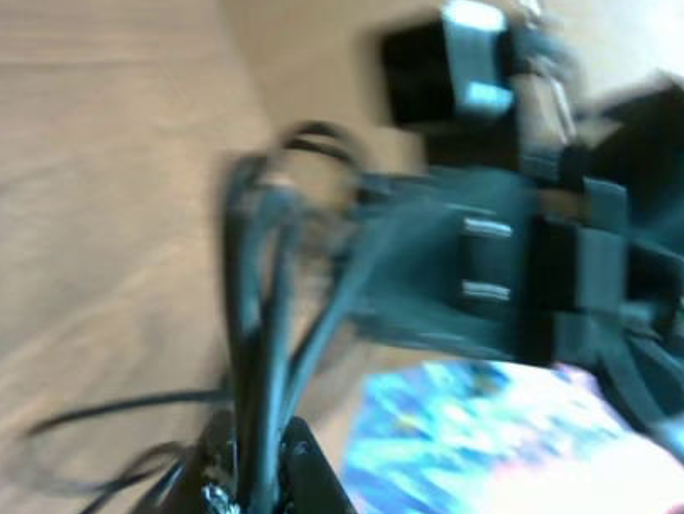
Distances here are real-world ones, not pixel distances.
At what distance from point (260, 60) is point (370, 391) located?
68.4 centimetres

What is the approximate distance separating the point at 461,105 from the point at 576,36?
75.0 centimetres

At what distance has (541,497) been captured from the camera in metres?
1.156

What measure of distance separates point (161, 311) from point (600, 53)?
0.726 metres

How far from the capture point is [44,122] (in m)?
0.452

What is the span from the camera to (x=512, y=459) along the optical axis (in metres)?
1.143

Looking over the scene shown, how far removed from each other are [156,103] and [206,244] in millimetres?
179

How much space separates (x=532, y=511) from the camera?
116.7 centimetres

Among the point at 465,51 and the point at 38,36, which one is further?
the point at 38,36

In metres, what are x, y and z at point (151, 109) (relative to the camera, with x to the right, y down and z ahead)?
(-0.224, -0.173, 0.616)

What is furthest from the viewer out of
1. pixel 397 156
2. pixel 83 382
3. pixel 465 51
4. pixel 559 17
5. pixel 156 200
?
pixel 397 156

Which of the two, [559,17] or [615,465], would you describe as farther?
[615,465]

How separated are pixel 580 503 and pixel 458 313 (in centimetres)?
113.4

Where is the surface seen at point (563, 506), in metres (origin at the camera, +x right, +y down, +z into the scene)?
(0.430, 0.491, 1.152)

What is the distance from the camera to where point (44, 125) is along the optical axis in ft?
1.478

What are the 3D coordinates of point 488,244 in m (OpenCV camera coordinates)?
(0.050, -0.005, 0.197)

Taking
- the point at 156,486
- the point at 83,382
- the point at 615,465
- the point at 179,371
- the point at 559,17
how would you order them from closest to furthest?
1. the point at 83,382
2. the point at 156,486
3. the point at 179,371
4. the point at 559,17
5. the point at 615,465

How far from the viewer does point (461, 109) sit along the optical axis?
0.678 ft

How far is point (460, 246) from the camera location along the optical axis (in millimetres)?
191

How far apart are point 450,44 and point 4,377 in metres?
0.348

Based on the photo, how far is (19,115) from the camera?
0.427 metres

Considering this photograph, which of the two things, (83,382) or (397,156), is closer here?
(83,382)

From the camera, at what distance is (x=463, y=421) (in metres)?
1.139
